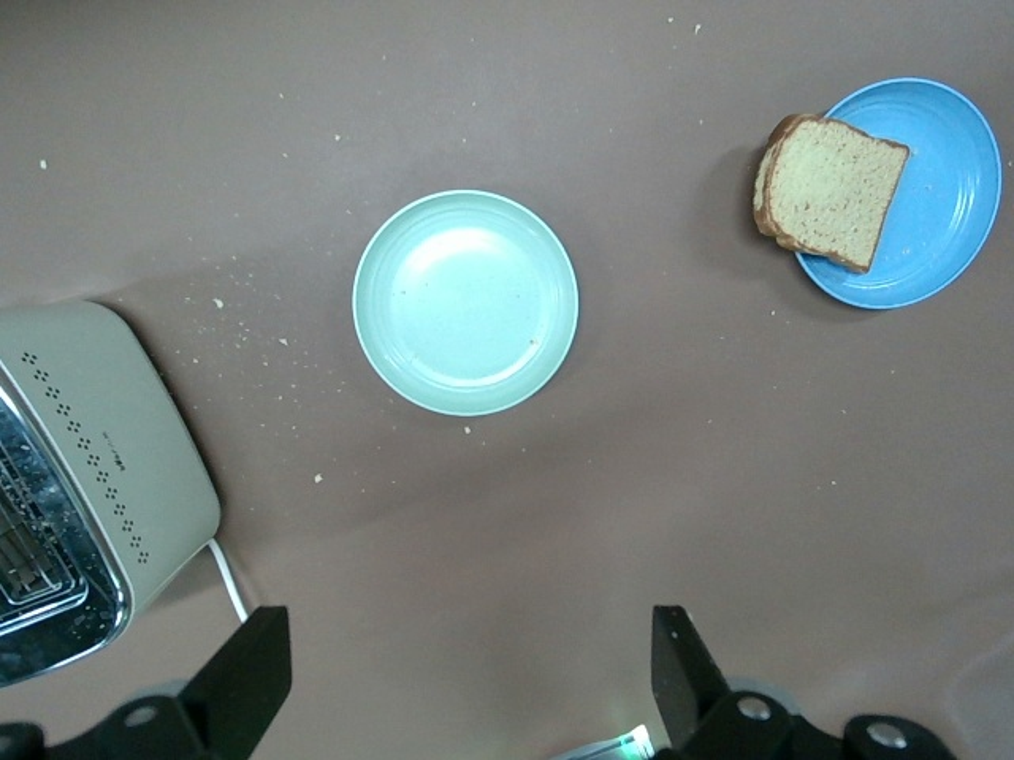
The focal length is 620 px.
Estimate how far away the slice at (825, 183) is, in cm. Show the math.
Physical span ≈ 10.7 cm
Opposite edges: (803, 250), (846, 124)
Span in pixels = √((846 − 803)² + (250 − 124)²) = 133 px
Distance = focal length × physical span / span in pixels = 620 × 10.7 / 133 = 49.9 cm
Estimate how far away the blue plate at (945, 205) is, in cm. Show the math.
Physical span ≈ 19.7 cm
Opposite edges: (881, 308), (929, 82)
Span in pixels = √((929 − 881)² + (308 − 82)²) = 231 px
Distance = focal length × physical span / span in pixels = 620 × 19.7 / 231 = 52.9 cm
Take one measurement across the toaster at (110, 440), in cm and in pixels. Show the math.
Physical span ≈ 26.6 cm
Opposite edges: (110, 311), (110, 642)
Span in pixels = 642 − 311 = 331 px
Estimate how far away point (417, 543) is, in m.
0.610
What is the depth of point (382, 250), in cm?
53.4
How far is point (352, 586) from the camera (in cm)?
61.5
